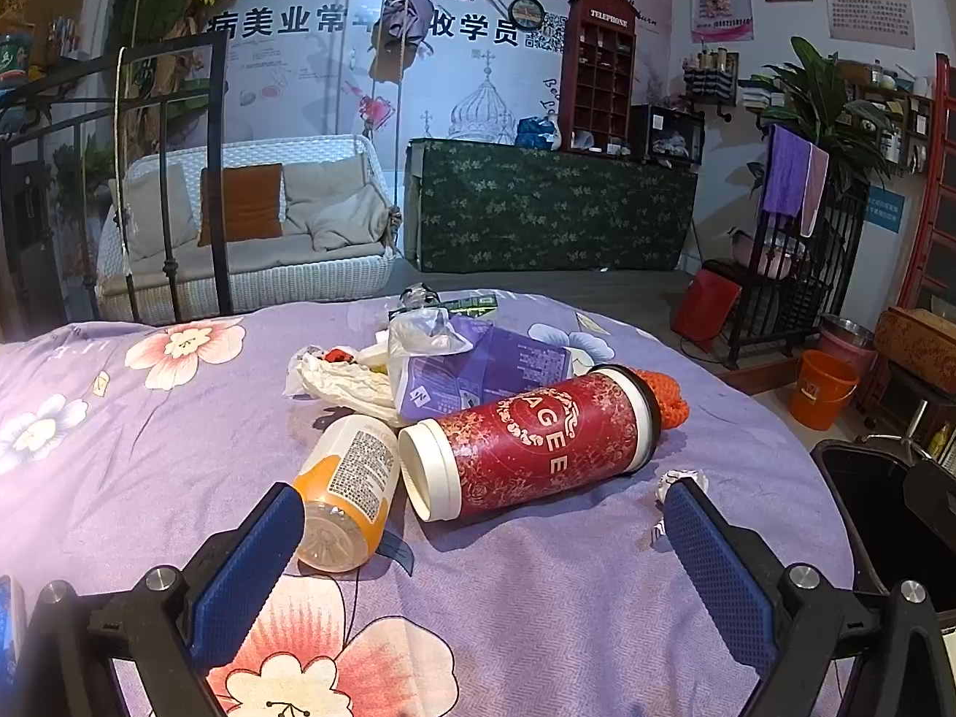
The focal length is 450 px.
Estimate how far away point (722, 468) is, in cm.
33.0
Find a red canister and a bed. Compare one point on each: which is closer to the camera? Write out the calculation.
Red canister: at (536, 442), depth ≈ 26.8 cm
Bed: at (120, 423), depth ≈ 32.1 cm
Comparison: 26.8 < 32.1
Closer to the camera: red canister
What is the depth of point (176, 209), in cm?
147.2
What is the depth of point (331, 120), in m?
2.23
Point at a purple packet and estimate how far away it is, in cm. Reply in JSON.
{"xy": [484, 372], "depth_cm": 35.4}
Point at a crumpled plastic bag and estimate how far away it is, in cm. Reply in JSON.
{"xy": [338, 380], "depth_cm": 31.9}
